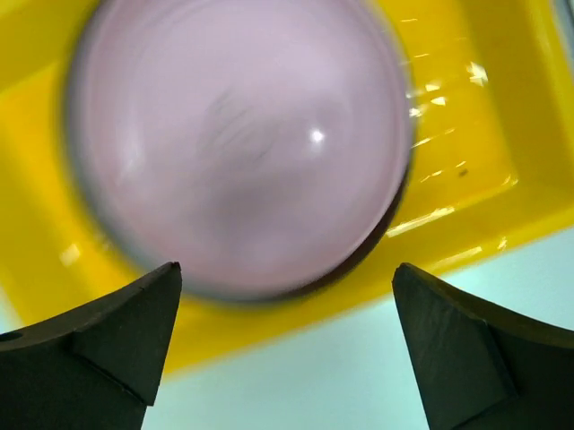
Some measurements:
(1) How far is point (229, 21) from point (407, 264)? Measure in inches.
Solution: 6.2
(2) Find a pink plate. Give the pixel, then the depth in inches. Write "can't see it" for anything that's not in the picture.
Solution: (238, 144), 8.1 inches
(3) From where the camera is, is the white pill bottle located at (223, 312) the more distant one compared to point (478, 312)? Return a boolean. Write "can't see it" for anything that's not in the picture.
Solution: can't see it
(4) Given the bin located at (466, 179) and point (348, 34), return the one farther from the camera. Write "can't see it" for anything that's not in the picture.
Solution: bin located at (466, 179)
